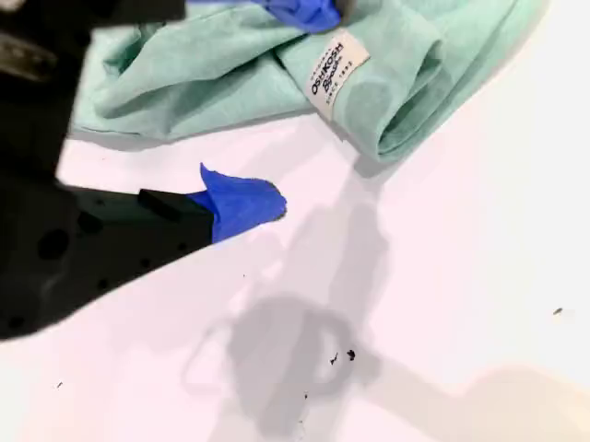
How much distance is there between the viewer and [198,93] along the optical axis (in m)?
0.199

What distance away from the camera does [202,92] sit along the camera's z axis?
0.199 metres

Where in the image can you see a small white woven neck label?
(338, 64)

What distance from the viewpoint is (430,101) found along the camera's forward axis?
0.154 metres
